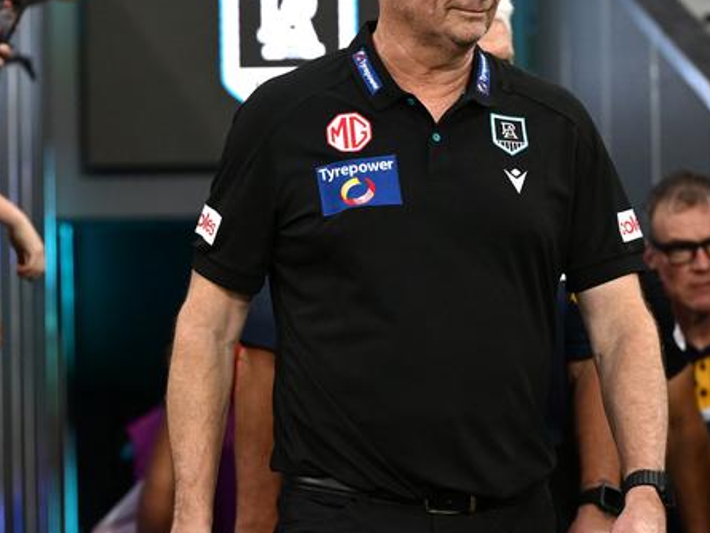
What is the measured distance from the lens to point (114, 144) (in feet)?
84.4

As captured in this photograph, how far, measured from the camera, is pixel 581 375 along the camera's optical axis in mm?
10964

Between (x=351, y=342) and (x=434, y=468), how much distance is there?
0.27 metres

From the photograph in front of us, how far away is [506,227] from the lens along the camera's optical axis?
8664mm

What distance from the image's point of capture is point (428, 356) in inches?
338

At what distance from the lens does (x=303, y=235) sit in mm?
8703

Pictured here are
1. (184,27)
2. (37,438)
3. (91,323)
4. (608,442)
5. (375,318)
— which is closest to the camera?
(375,318)

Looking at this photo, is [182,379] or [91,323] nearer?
[182,379]

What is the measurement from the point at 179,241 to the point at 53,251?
20.1 feet

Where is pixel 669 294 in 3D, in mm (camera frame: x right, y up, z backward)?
(872, -77, -13243)

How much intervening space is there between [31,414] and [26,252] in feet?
24.7

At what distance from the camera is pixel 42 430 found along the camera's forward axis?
860 inches

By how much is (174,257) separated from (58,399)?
283 inches

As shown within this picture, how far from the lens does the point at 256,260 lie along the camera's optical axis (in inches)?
349

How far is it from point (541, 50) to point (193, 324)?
16.3 m

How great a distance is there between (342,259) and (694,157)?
30.9 feet

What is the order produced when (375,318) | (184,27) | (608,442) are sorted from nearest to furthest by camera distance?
1. (375,318)
2. (608,442)
3. (184,27)

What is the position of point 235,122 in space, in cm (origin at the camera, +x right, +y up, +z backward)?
(-22, 27, -884)

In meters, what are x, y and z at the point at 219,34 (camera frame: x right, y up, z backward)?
(-0.73, 1.26, -25.82)

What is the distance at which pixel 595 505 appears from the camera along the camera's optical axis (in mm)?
10560

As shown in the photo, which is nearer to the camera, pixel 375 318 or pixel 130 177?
pixel 375 318

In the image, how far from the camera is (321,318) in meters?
8.70

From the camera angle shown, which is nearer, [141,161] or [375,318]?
[375,318]
